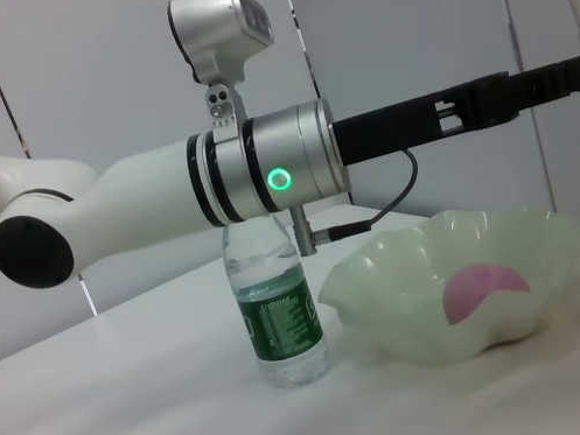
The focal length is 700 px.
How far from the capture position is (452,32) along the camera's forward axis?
0.716m

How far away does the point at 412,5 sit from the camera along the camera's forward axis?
29.64 inches

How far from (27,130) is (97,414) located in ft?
1.263

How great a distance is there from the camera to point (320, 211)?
1041 millimetres

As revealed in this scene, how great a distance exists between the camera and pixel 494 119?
373 millimetres

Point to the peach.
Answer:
(484,293)

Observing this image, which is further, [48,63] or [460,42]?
[48,63]

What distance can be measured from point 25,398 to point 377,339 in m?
0.396

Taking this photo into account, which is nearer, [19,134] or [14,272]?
[14,272]

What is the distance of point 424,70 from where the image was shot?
0.779m

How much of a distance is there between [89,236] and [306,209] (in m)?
0.633

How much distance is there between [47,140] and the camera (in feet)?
2.851

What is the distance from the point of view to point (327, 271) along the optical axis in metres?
0.801

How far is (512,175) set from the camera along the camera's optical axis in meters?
0.724

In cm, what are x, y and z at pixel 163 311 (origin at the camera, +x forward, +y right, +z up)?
(84.3, -15.0, -11.3)

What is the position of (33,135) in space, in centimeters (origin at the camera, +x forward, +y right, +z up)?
(86.1, -31.4, 10.0)

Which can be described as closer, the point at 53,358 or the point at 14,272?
the point at 14,272

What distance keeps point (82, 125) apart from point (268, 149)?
0.559 metres
